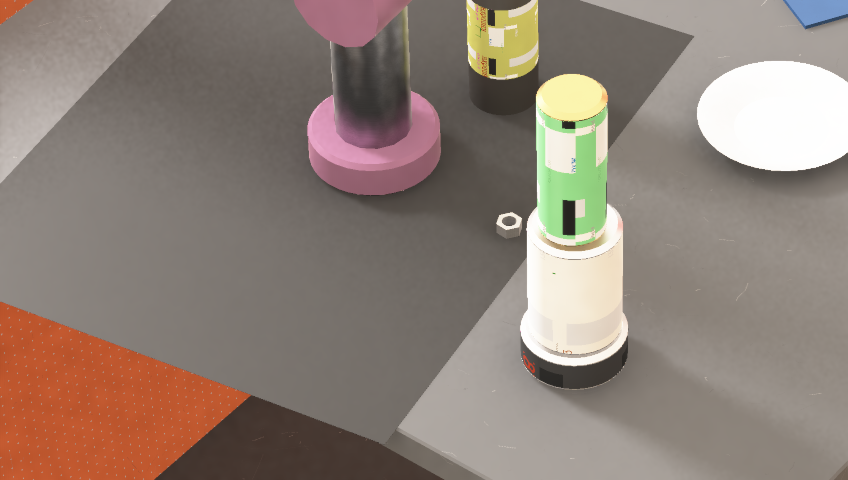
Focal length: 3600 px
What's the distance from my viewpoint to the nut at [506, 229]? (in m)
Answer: 2.96 m
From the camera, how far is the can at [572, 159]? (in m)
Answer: 2.68 m
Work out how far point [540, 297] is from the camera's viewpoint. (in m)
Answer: 2.79 m
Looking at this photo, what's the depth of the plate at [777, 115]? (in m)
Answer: 3.07 m
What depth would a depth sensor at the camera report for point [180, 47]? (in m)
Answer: 3.17 m
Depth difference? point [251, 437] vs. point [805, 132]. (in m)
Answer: 1.05 m
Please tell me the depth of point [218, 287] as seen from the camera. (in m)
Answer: 2.94 m
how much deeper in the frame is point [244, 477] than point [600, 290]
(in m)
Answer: 1.28 m
